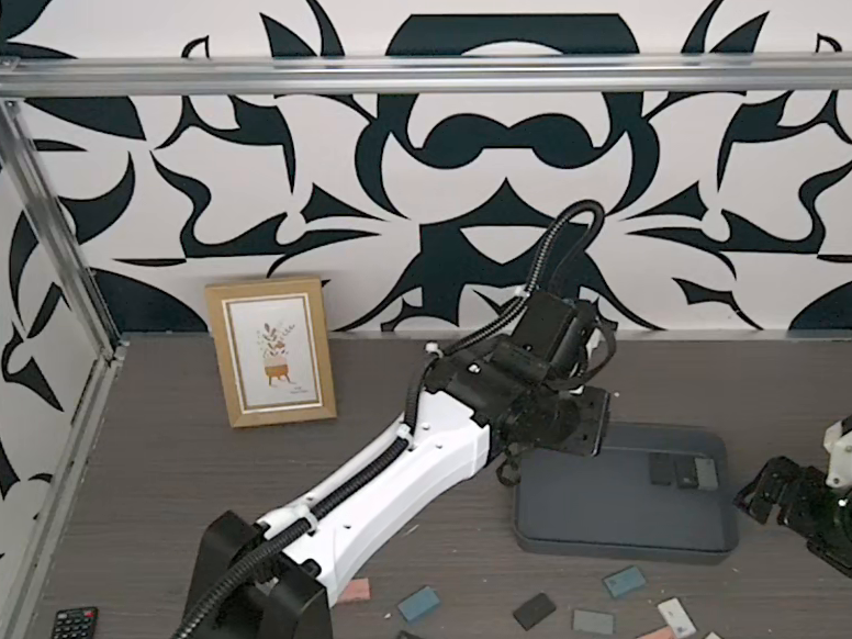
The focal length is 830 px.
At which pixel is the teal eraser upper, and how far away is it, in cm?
(620, 581), 97.6 cm
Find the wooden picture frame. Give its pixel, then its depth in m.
(275, 354), 1.080 m
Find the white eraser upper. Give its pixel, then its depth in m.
(675, 616), 0.949 m
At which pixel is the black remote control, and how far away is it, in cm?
(74, 632), 92.1 cm
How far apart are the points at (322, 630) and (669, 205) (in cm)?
80.1
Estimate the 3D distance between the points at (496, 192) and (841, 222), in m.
0.47
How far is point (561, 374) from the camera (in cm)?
70.1
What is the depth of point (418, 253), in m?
1.16
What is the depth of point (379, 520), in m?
0.56
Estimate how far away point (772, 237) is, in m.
1.16
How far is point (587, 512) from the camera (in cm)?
101.7
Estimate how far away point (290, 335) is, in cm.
107.5
